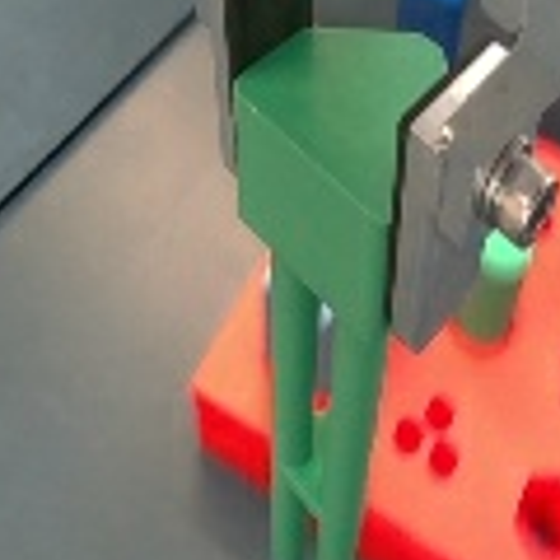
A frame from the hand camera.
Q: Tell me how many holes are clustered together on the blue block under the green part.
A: The block is red, not blue, and it has a cluster of three small holes.
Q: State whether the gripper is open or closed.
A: Closed on the green part.
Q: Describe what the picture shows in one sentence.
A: A gripper with metal jaws holds a green part with long prongs above a red block with holes in it, on a grey surface.
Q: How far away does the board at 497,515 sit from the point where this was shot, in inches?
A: Roughly 13.8 inches.
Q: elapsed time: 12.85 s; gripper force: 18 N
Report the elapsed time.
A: The elapsed time is 12.85 s.
